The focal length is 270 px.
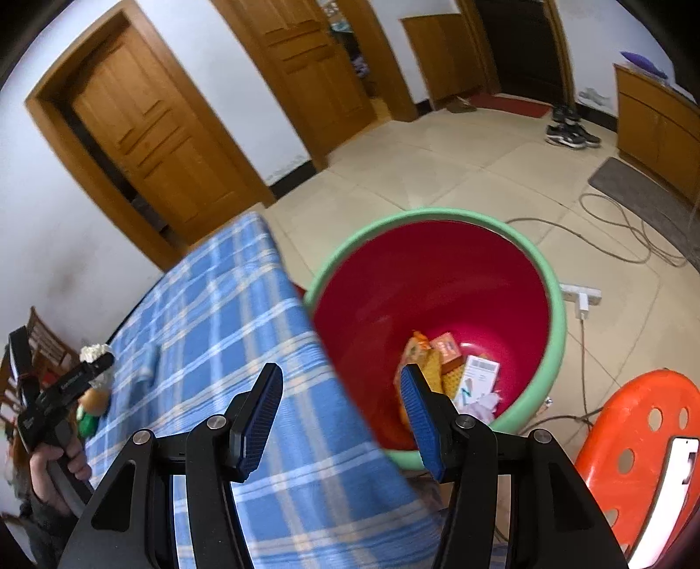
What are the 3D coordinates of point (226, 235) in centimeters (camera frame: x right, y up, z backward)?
(-19.4, 10.6, -40.8)

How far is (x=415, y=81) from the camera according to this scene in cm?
157.3

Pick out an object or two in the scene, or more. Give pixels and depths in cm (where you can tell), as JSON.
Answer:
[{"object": "orange stool", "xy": [635, 438]}, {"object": "power strip", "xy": [582, 298]}, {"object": "white box", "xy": [477, 377], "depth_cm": 34.2}]

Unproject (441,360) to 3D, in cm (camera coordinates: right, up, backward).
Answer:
(14.3, -8.9, -37.5)

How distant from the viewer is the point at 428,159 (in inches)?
52.57

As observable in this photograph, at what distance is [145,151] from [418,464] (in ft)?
7.433

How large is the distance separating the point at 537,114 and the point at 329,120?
164.9cm

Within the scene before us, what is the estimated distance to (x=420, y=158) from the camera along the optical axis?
137.4cm

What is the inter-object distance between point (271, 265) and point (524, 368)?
0.341m

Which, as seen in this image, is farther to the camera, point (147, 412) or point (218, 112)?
point (218, 112)

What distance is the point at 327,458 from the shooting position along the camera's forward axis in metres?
0.152

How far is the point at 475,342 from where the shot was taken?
386 mm

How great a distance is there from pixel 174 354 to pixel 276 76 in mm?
1761

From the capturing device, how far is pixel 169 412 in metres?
0.235

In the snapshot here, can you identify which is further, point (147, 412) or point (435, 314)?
point (435, 314)

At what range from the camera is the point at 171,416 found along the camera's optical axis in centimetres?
23.1

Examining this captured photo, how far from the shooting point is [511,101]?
149.5 cm

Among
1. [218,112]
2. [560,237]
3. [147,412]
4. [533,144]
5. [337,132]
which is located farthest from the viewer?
[337,132]
